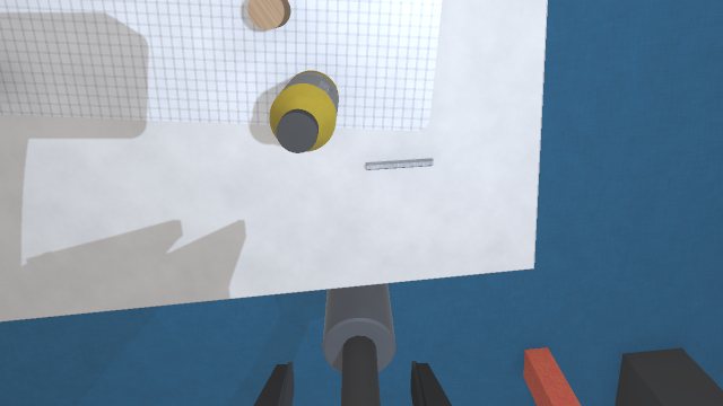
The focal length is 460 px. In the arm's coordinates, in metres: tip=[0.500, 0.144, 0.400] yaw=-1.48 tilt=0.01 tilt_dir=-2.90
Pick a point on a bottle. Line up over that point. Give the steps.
Bottle: pixel (305, 112)
Where the gripper would land: (351, 107)
Error right in the picture ≈ -0.033 m
Error up in the picture ≈ 0.023 m
Picture right, in the arm's axes = (cos(yaw), sin(yaw)) = (cos(-1.48), sin(-1.48)) = (0.091, -0.996)
Picture up, in the arm's axes = (-sin(yaw), cos(yaw)) = (0.996, 0.091)
Move = error right × picture right + error up × picture up = -0.033 × (0.091, -0.996) + 0.023 × (0.996, 0.091) = (0.020, 0.035) m
Goal = tip + move = (0.500, 0.144) + (0.020, 0.035) = (0.520, 0.179) m
Length of the move = √(0.020² + 0.035²) = 0.040 m
Lined up already (within 0.02 m)? 0.040 ≥ 0.02, so no
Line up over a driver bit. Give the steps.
Driver bit: pixel (399, 164)
Where the gripper would land: (351, 107)
Error right in the picture ≈ 0.050 m
Error up in the picture ≈ -0.058 m
Picture right, in the arm's axes = (cos(yaw), sin(yaw)) = (cos(-1.48), sin(-1.48)) = (0.091, -0.996)
Picture up, in the arm's axes = (-sin(yaw), cos(yaw)) = (0.996, 0.091)
Move = error right × picture right + error up × picture up = 0.050 × (0.091, -0.996) + (-0.058) × (0.996, 0.091) = (-0.053, -0.055) m
Goal = tip + move = (0.500, 0.144) + (-0.053, -0.055) = (0.447, 0.089) m
Length of the move = √((-0.053)² + (-0.055)²) = 0.076 m
Lined up already (within 0.02 m)? 0.076 ≥ 0.02, so no
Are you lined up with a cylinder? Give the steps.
Cylinder: pixel (269, 12)
Where the gripper would land: (351, 107)
Error right in the picture ≈ -0.068 m
Error up in the picture ≈ 0.089 m
Picture right, in the arm's axes = (cos(yaw), sin(yaw)) = (cos(-1.48), sin(-1.48)) = (0.091, -0.996)
Picture up, in the arm's axes = (-sin(yaw), cos(yaw)) = (0.996, 0.091)
Move = error right × picture right + error up × picture up = -0.068 × (0.091, -0.996) + 0.089 × (0.996, 0.091) = (0.082, 0.076) m
Goal = tip + move = (0.500, 0.144) + (0.082, 0.076) = (0.582, 0.220) m
Length of the move = √(0.082² + 0.076²) = 0.112 m
Lined up (within 0.02 m)? 0.112 ≥ 0.02, so no
